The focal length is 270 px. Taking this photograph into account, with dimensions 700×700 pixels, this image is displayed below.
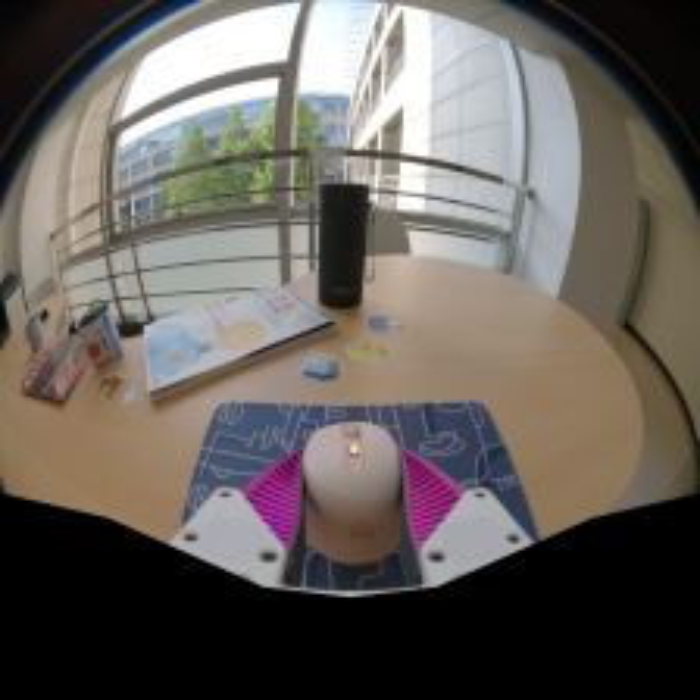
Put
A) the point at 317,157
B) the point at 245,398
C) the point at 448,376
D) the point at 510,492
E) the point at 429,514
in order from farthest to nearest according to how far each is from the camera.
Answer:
the point at 317,157 → the point at 448,376 → the point at 245,398 → the point at 510,492 → the point at 429,514

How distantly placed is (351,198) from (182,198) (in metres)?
1.59

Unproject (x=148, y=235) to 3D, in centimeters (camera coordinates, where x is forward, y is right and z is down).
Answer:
(138.8, -141.9, -79.5)

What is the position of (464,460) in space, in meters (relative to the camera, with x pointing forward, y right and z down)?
(0.231, 0.109, 0.108)

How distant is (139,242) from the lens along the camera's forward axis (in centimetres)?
137.9

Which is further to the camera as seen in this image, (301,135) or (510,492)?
(301,135)

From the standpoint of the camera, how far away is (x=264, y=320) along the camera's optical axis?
1.350 feet

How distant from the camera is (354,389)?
0.31 meters

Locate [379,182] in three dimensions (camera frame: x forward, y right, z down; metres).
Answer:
(1.427, 0.176, -1.004)

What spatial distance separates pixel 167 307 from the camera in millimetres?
1712

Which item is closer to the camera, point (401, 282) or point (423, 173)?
point (401, 282)

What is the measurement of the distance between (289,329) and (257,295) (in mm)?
143

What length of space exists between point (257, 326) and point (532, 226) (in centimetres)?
182.7

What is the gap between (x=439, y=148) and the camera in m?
2.36

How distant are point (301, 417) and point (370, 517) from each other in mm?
177

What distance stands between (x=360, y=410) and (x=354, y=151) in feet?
4.77

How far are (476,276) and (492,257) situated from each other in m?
1.37

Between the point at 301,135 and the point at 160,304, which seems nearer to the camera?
the point at 301,135

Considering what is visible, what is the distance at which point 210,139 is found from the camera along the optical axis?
42.72 inches

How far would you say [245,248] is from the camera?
1.54 meters

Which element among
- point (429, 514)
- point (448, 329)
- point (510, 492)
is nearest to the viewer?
point (429, 514)

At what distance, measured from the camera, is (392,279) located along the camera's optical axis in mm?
608

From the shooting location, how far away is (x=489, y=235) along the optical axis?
1.62 m
